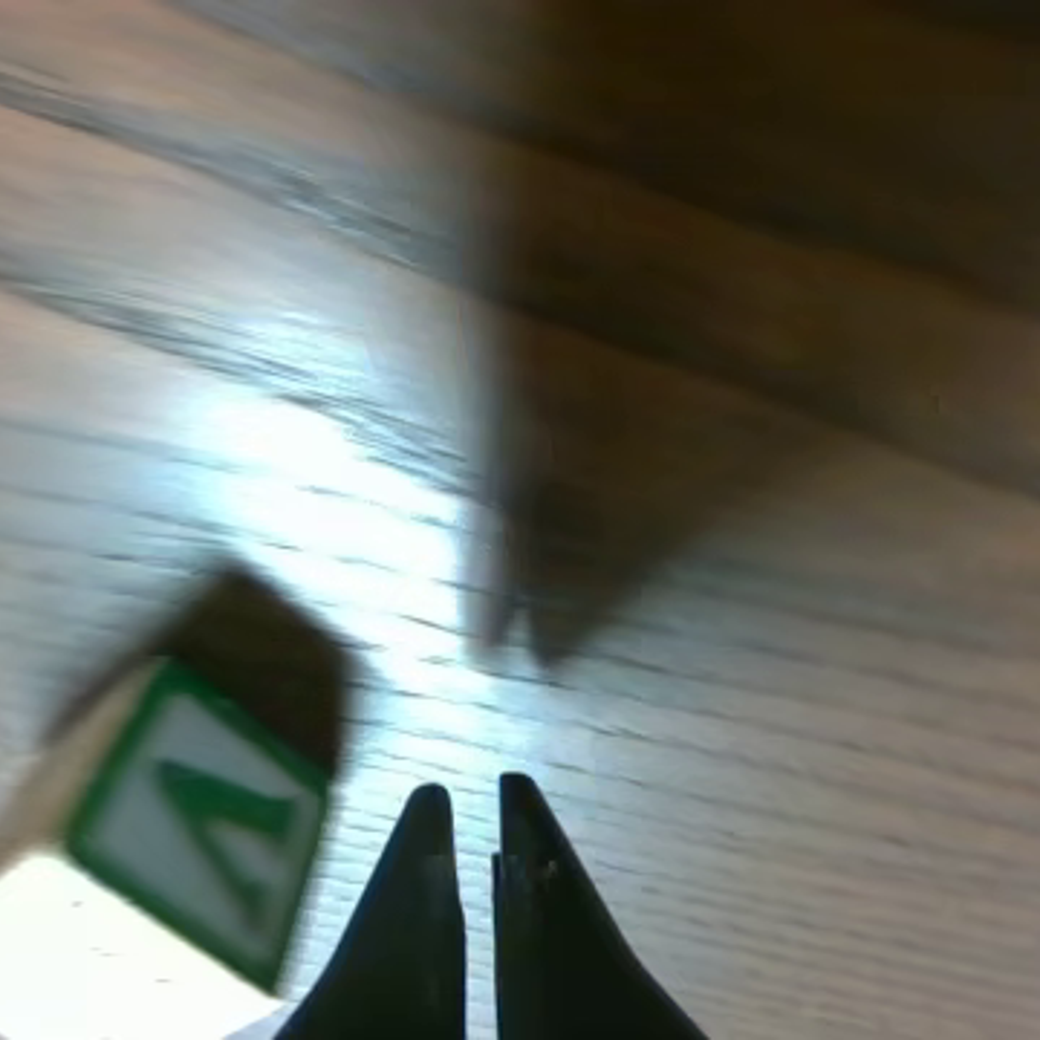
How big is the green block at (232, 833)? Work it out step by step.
Actual size: about 2.6 cm
Edge pixels: (108, 755), (303, 878)
Size in pixels = sqrt((303 - 108)^2 + (878 - 755)^2) = 231 px
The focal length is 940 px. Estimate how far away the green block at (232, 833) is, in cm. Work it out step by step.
Distance from the camera = focal length * actual size / size in pixels = 940 * 2.6 / 231 = 10.6 cm
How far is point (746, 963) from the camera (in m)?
0.126
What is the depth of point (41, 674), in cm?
11.6
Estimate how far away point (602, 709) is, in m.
0.107
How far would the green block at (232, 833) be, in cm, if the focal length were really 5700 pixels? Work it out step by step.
Distance from the camera = focal length * actual size / size in pixels = 5700 * 2.6 / 231 = 64.2 cm
